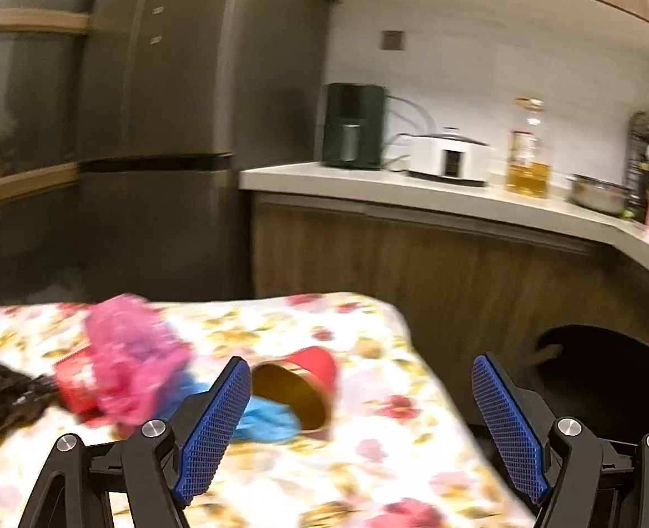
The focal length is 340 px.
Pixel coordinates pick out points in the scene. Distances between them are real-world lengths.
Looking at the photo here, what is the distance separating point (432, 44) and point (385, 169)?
0.58 meters

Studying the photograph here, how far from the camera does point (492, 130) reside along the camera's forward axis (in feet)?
3.65

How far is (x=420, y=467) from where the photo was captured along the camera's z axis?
0.24 m

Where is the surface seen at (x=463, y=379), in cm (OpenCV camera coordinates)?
(39.6, 33.5, 87.4)

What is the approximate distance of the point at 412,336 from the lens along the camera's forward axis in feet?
2.89

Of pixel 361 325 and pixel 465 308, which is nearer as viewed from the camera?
pixel 361 325

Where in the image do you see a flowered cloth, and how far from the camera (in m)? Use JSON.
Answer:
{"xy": [310, 518], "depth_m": 0.184}

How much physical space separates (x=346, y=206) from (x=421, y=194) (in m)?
0.19

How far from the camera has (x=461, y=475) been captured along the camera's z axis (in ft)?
0.73

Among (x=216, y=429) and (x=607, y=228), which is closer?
(x=216, y=429)

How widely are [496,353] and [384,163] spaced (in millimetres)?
783

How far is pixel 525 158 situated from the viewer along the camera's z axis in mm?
914

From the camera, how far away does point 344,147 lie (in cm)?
104.2

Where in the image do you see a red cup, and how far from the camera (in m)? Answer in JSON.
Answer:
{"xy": [306, 380], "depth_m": 0.264}

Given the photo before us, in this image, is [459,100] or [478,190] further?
[459,100]

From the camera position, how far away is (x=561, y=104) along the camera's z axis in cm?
97.7

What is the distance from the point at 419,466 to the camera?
0.787 ft

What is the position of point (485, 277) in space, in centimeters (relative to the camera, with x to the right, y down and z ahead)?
(39.5, 3.2, 76.6)

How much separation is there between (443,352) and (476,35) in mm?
1190
